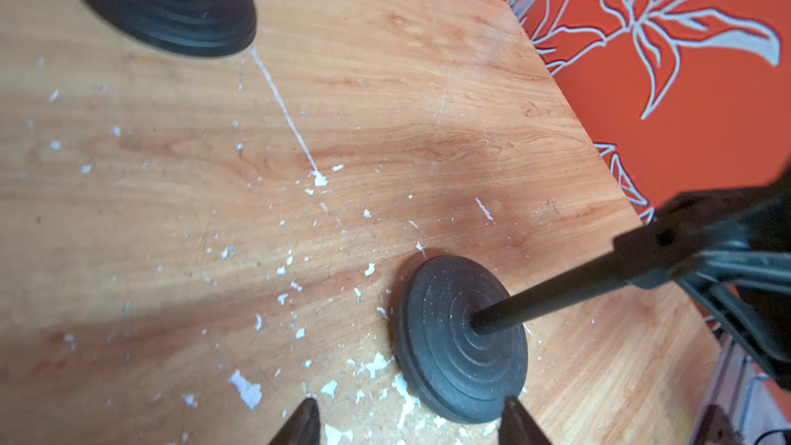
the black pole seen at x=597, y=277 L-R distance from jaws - right by 0.093 meters
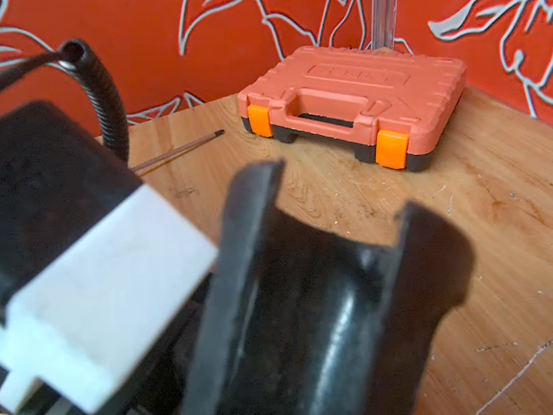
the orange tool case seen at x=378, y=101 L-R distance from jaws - right by 0.090 meters
